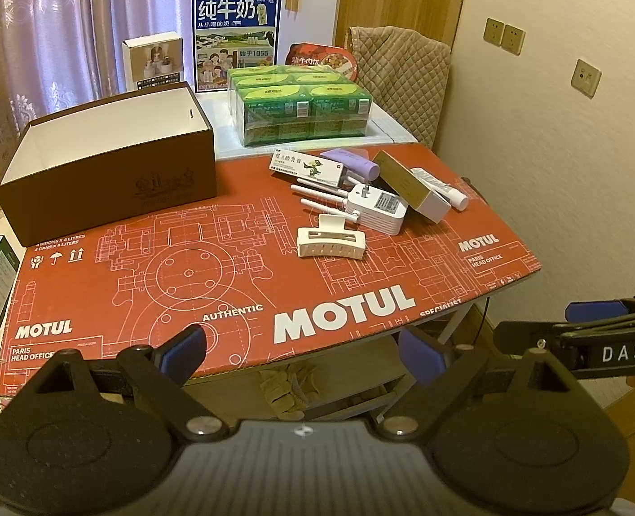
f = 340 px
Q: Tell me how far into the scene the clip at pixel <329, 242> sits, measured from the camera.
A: About 42.2 cm
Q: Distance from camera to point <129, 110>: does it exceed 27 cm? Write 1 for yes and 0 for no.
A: 1
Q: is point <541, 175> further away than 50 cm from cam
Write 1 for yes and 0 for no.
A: 1
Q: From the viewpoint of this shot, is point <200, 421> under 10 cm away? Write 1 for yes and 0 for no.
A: 1
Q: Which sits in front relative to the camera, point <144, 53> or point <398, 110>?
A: Point <144, 53>
